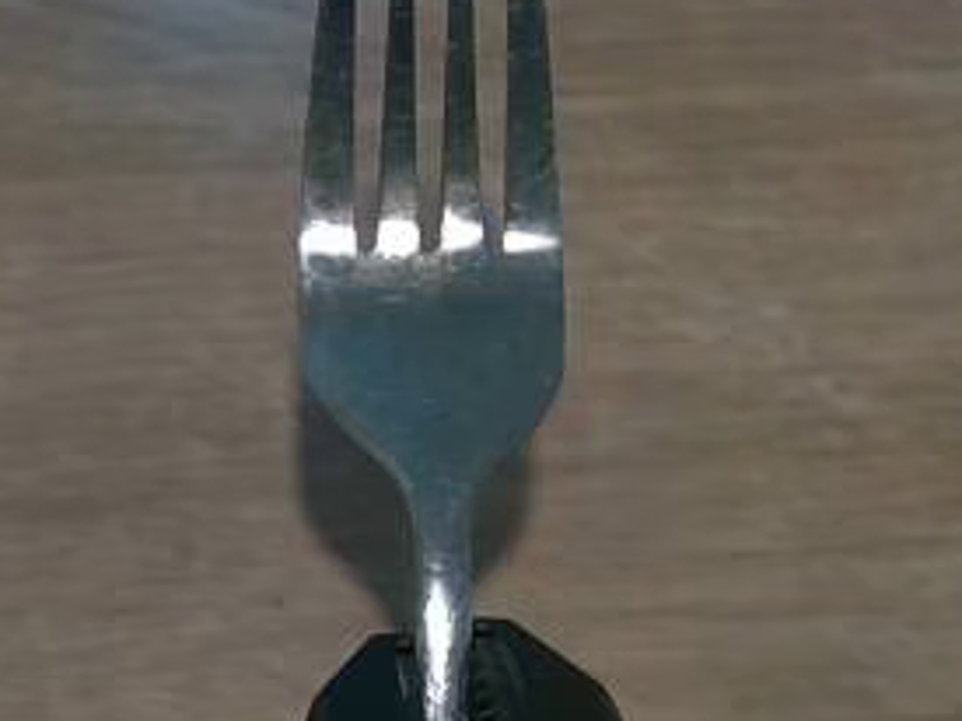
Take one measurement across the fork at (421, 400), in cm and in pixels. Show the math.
True size ≈ 1.8 cm
Endpoints: (325, 404), (552, 396)
Size in pixels = √((552 − 325)² + (404 − 396)²) = 227 px
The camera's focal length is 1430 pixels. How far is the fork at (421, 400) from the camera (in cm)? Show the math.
Distance = focal length × true size ÷ size in pixels = 1430 × 1.8 ÷ 227 = 11.3 cm
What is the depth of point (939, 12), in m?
0.171
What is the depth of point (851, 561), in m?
0.127
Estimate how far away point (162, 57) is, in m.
0.166
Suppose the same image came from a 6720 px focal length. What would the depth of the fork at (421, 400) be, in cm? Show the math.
Distance = focal length × true size ÷ size in pixels = 6720 × 1.8 ÷ 227 = 53.3 cm
